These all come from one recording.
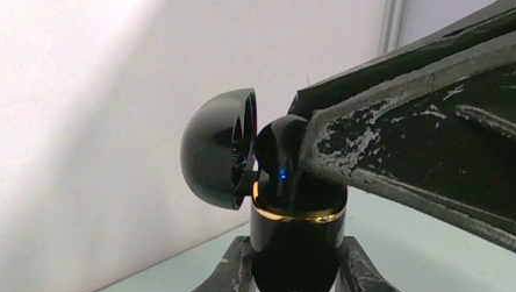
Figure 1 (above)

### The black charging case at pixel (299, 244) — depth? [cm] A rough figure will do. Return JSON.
{"answer_cm": 12}

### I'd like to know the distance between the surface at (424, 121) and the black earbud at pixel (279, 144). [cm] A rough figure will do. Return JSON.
{"answer_cm": 3}

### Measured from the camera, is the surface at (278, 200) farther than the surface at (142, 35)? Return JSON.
{"answer": false}

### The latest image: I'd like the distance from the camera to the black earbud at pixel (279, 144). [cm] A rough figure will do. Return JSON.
{"answer_cm": 11}

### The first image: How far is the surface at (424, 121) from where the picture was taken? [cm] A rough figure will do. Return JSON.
{"answer_cm": 11}

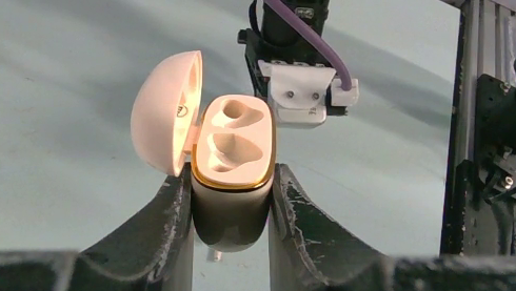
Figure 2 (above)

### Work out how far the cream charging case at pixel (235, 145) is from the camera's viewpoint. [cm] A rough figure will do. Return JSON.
{"answer_cm": 13}

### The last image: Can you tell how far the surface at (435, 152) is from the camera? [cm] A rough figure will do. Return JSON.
{"answer_cm": 57}

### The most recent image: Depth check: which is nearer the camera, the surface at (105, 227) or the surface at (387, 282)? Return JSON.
{"answer": "surface at (387, 282)"}

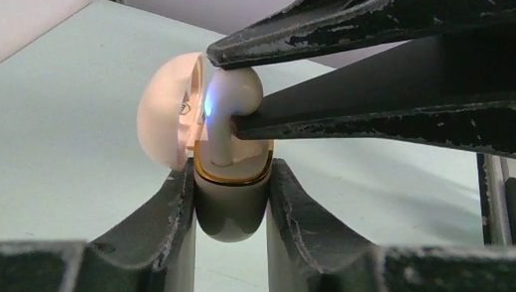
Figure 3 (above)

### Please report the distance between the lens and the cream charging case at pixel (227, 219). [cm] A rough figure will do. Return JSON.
{"answer_cm": 13}

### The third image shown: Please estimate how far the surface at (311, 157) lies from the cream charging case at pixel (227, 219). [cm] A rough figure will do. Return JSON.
{"answer_cm": 46}

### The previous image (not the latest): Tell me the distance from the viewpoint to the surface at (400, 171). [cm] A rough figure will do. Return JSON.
{"answer_cm": 53}

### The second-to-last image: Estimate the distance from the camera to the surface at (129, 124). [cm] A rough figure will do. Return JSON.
{"answer_cm": 47}

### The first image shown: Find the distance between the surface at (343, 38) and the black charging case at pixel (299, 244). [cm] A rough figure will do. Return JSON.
{"answer_cm": 77}

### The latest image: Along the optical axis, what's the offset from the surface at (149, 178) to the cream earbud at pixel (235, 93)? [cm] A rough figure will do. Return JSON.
{"answer_cm": -40}

